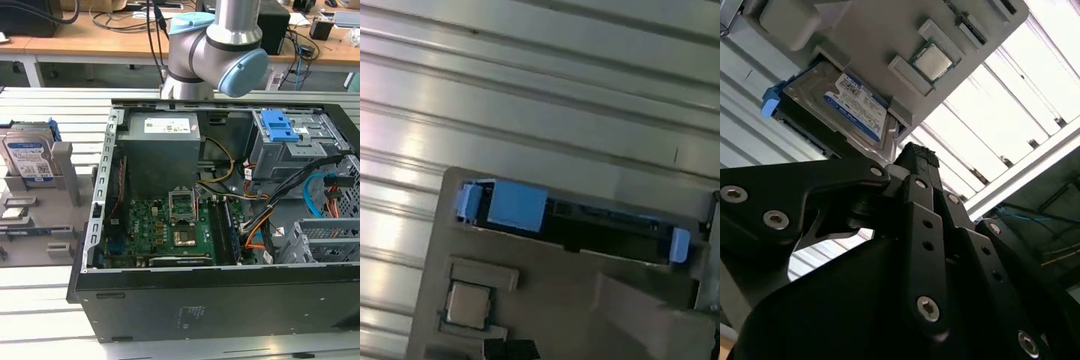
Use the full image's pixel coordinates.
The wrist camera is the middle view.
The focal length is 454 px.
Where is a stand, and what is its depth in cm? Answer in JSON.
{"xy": [571, 296], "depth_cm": 37.0}
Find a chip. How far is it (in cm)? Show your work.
Location: (466, 304)
Edge pixels: (448, 301), (489, 310)
Size in the image = sqrt((489 - 448)^2 + (310 - 301)^2) = 42 px
Actual size: about 3.3 cm
Distance = focal length * actual size / size in the image = 454 * 3.3 / 42 = 35.7 cm
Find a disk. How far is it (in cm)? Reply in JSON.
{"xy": [514, 206], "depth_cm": 21.9}
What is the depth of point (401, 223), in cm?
37.6
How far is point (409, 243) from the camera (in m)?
0.376
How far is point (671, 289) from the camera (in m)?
0.375
